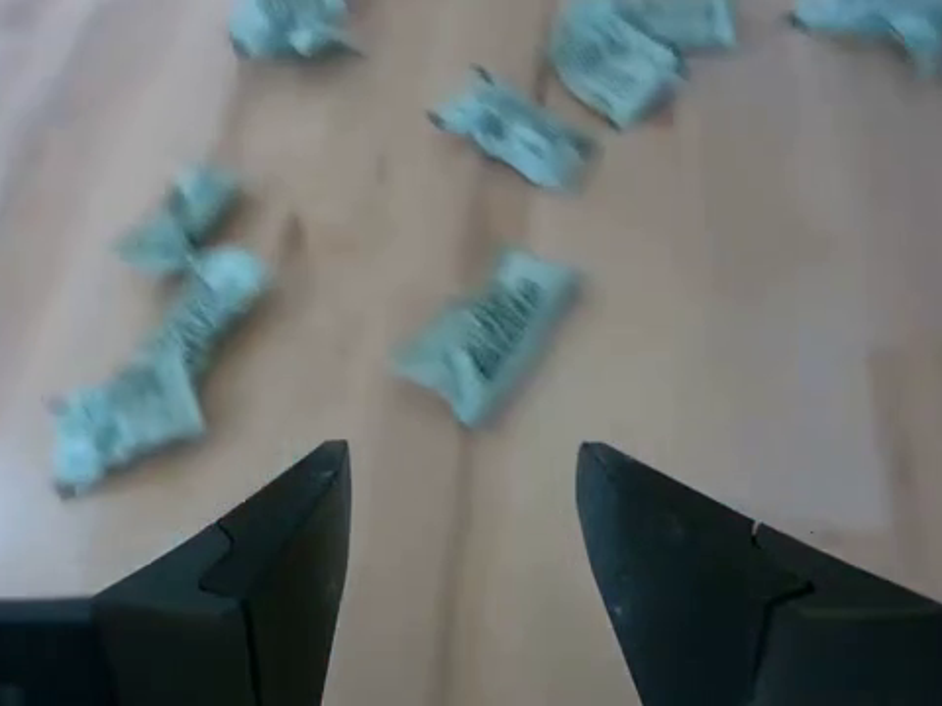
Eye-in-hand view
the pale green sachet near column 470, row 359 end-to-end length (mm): 54
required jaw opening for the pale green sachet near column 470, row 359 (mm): 28
